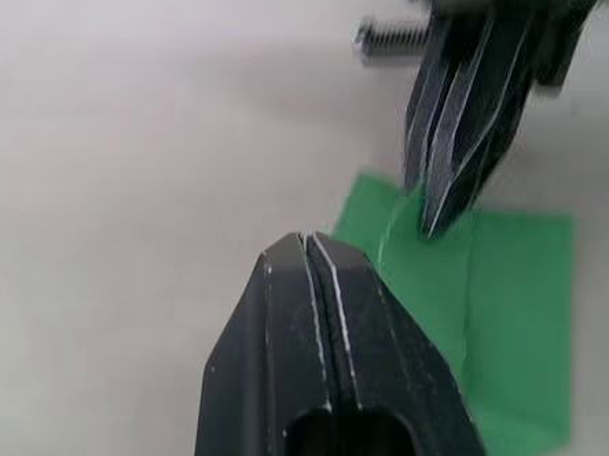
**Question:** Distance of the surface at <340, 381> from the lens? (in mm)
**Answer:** about 62 mm

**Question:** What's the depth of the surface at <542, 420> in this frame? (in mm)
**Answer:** about 138 mm

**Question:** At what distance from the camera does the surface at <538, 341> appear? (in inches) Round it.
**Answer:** about 6 in

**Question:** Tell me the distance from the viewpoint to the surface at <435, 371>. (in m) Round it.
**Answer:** about 0.07 m

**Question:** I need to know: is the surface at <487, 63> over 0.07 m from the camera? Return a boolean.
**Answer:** true

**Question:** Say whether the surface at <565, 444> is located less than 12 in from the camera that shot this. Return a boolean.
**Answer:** true

